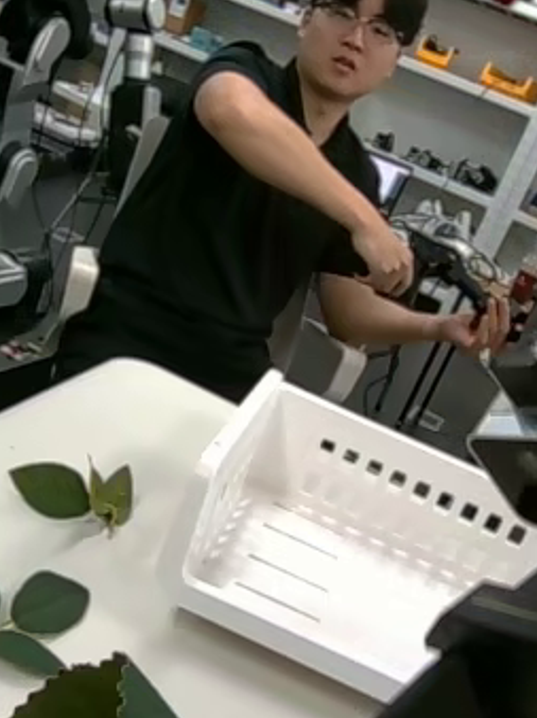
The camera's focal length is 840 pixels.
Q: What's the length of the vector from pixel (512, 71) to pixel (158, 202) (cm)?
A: They're about 460.8 cm apart.
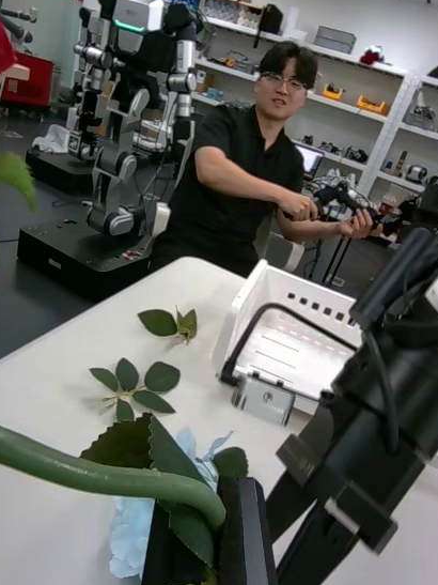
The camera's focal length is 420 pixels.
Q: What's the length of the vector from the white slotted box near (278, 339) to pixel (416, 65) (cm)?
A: They're about 545.3 cm apart.
